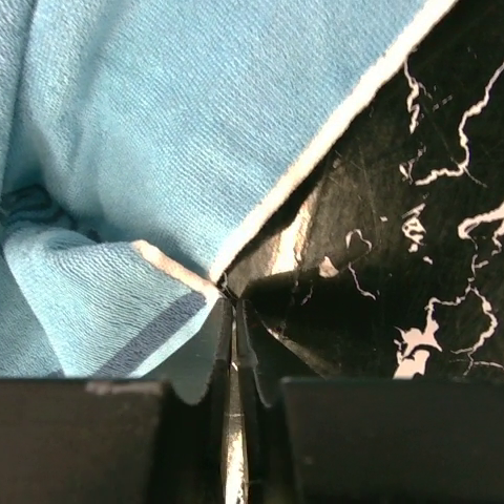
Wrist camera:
1. which way to nudge the arm for the towel seen at column 139, row 135, left or right
1) right 2) left
2)
2. Along the approach direction, how far is the towel seen at column 139, row 135 past the fingertips?
1) 5.1cm 2) 8.6cm 3) 14.5cm
1)
